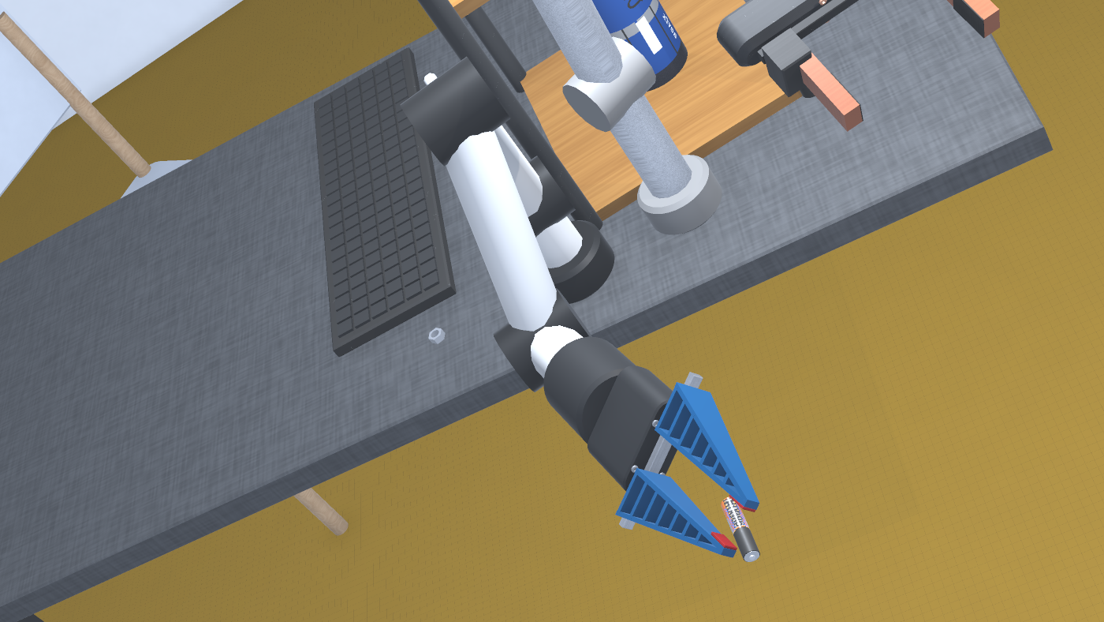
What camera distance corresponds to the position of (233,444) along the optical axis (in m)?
1.434

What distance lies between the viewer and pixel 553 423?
2416 millimetres

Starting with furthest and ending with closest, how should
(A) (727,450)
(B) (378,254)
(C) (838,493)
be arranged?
(C) (838,493) > (B) (378,254) > (A) (727,450)

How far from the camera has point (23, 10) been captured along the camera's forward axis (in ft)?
12.812

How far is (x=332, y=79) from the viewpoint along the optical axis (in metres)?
3.513

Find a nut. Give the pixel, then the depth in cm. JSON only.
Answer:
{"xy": [436, 335], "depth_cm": 138.5}

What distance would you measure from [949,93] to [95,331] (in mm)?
964

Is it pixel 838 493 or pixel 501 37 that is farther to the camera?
pixel 838 493

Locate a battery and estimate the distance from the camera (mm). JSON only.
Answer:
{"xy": [740, 530], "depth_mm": 910}

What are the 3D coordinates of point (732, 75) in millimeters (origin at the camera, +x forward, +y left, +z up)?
(1394, -165, 215)

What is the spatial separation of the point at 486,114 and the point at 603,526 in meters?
1.218

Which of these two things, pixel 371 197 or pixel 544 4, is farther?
pixel 371 197

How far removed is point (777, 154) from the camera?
1.313 metres

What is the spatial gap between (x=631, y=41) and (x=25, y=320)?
83.4 cm

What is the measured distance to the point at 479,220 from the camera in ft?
3.711

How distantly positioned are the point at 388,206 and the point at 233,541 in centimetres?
125.9

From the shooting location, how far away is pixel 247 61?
3.794m

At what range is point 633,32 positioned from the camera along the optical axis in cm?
139.7

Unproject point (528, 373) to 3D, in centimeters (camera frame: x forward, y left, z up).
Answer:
(115.7, 1.8, -4.8)
